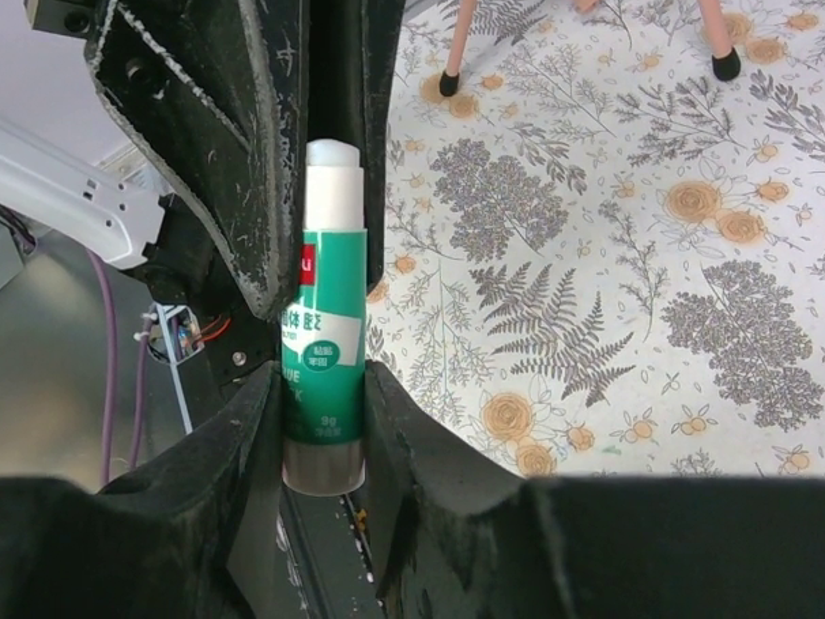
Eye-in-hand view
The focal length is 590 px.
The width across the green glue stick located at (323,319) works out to 0.018 m.
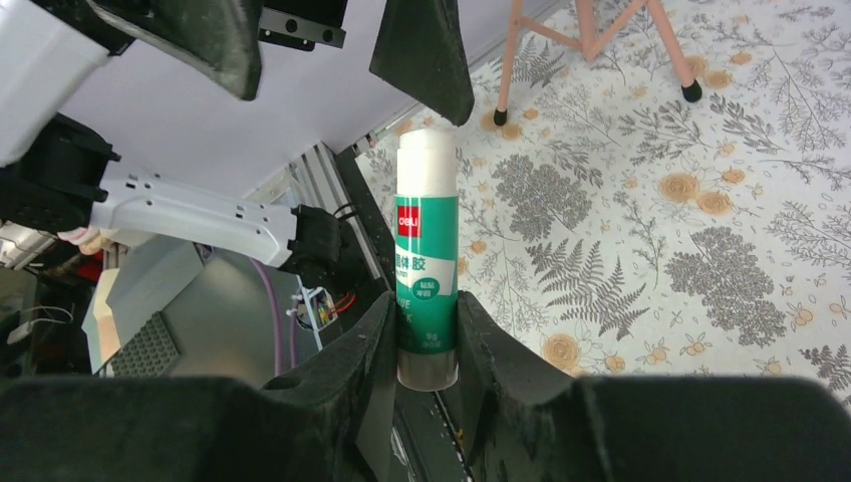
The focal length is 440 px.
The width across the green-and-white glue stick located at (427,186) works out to 0.018 m.
